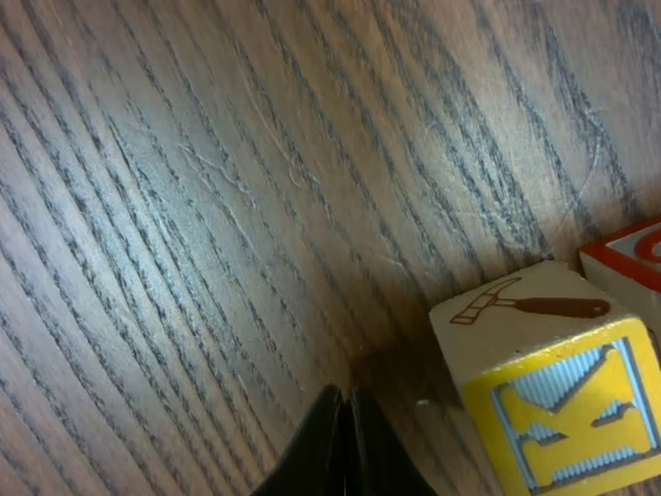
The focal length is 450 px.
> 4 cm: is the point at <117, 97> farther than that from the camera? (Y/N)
Y
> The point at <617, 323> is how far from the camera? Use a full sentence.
The point at <617, 323> appears at a camera distance of 6.6 cm.
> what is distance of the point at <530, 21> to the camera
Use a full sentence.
In camera coordinates, the point at <530, 21> has a depth of 8.3 cm.
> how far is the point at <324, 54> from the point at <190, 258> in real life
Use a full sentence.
The segment joining the point at <190, 258> and the point at <324, 54> has a length of 5.2 cm.
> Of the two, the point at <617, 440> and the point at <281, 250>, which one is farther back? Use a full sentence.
Measured from the camera, the farther of the point at <617, 440> and the point at <281, 250> is the point at <281, 250>.
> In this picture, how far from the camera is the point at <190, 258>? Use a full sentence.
Along the camera's viewing axis, the point at <190, 258> is 10.0 cm out.
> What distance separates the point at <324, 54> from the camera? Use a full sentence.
Relative to the camera, the point at <324, 54> sits at a depth of 8.8 cm.
